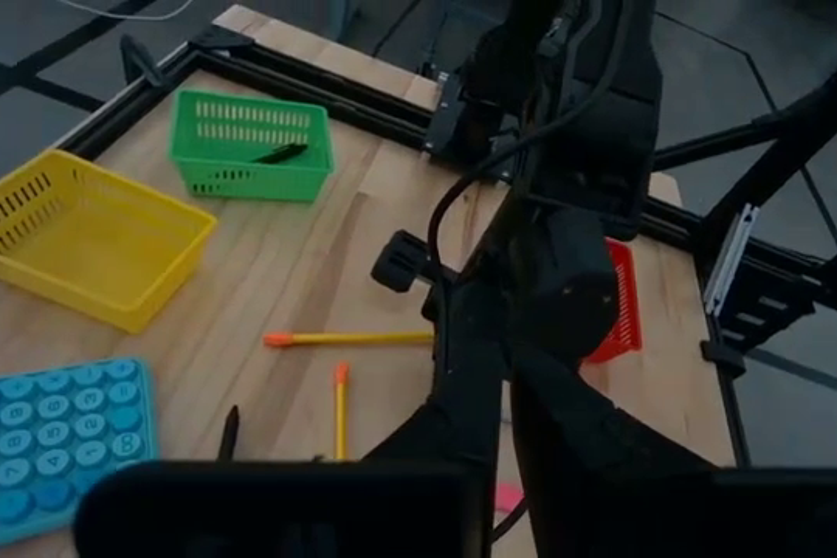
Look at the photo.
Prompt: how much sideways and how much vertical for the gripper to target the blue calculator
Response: left by 10.9 inches, then down by 5.7 inches

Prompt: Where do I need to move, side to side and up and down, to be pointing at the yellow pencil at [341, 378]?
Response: left by 4.7 inches, then down by 6.7 inches

